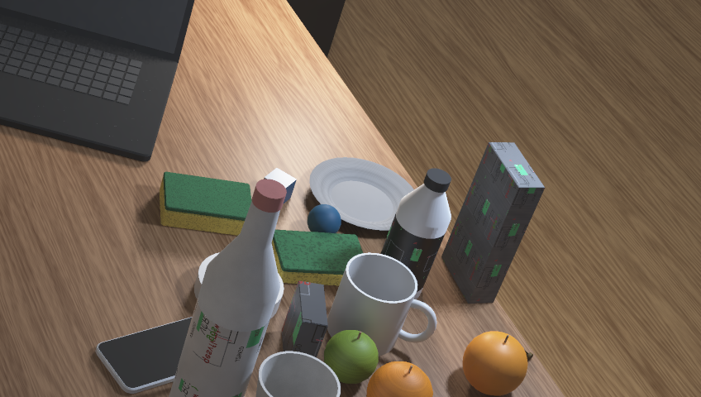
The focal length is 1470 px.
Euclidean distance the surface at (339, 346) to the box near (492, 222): 0.28 metres.
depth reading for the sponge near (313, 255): 1.78 metres.
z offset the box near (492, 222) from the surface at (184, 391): 0.27 metres.
